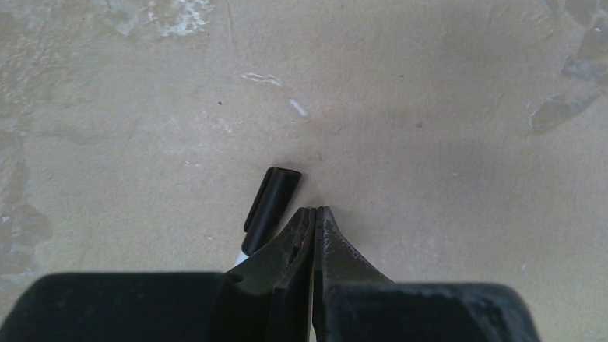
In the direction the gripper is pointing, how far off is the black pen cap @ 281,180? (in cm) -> 0.7 cm
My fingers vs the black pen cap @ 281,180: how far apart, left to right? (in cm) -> 1.5 cm to the left
